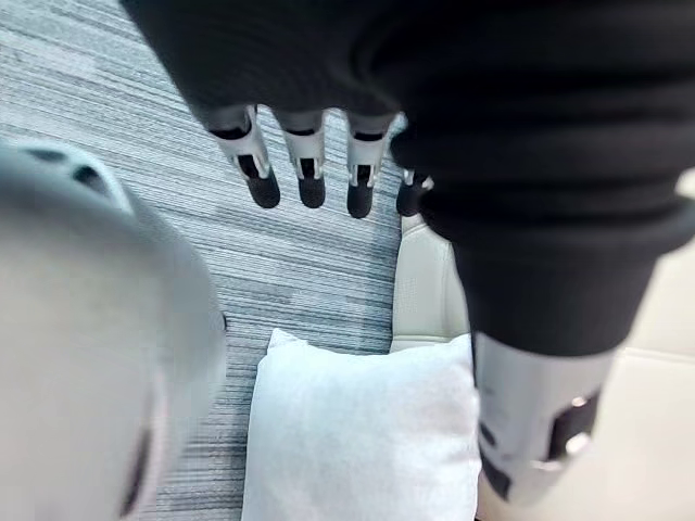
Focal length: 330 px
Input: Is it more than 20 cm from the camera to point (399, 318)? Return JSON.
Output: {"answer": true}
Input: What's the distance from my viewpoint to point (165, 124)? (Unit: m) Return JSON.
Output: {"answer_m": 0.555}
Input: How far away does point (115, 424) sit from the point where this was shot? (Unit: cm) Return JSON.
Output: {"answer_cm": 7.7}
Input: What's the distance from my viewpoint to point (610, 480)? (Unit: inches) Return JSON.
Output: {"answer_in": 11.4}
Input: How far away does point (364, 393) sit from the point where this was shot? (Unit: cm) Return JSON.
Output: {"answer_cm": 33.0}
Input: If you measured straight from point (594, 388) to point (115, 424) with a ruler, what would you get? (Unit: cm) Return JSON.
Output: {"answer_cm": 10.4}
